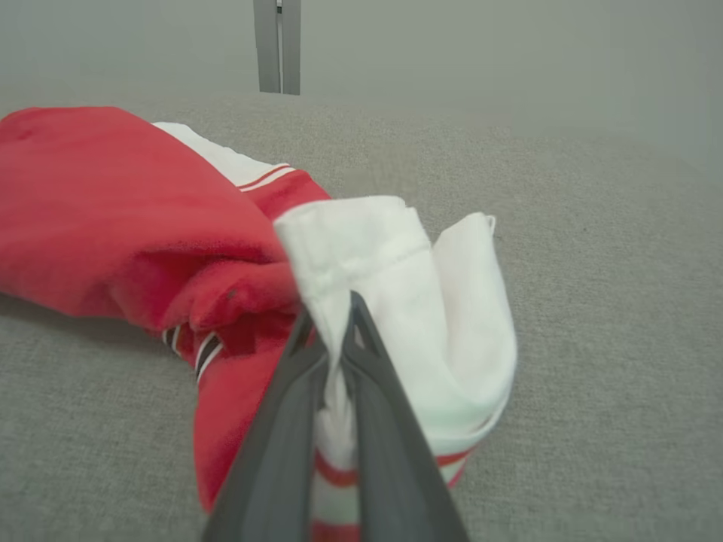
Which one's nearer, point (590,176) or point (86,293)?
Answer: Point (86,293) is closer.
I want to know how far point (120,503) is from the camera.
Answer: Estimated at 114 millimetres.
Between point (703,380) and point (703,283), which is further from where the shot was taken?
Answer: Point (703,283).
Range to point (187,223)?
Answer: 131 millimetres, roughly.
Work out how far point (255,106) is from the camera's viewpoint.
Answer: 331 millimetres, roughly.
